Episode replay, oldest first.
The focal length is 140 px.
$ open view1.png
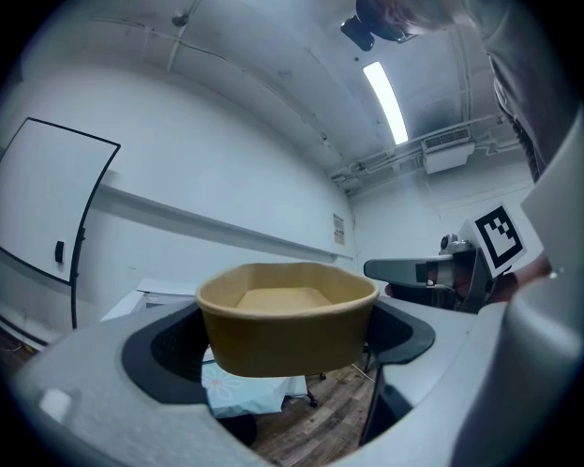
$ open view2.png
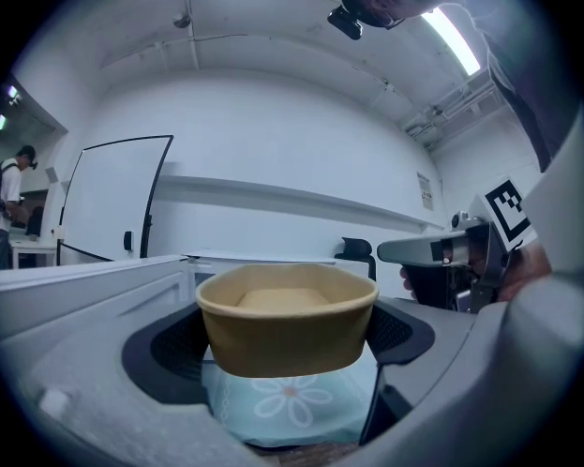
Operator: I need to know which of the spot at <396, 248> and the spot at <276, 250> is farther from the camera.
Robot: the spot at <276, 250>
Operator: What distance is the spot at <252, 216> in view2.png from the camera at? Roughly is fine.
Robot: 4 ft
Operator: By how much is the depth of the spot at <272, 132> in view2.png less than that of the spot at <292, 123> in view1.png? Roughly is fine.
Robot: 2 ft
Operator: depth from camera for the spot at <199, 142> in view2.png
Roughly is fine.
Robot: 3 ft
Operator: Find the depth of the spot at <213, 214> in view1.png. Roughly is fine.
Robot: 4 ft
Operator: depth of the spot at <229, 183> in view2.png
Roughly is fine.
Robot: 3 ft
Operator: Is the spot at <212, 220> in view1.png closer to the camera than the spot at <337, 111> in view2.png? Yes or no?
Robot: yes
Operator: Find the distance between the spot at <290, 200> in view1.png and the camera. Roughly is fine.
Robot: 6 ft
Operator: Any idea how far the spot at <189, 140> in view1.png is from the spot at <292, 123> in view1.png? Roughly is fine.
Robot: 5 ft
